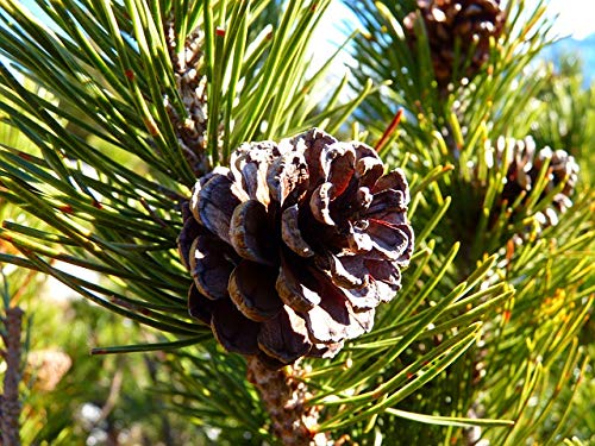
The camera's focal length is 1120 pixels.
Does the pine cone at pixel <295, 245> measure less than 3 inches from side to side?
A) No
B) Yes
B) Yes

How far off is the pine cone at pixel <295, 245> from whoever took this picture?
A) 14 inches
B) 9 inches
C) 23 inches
B) 9 inches

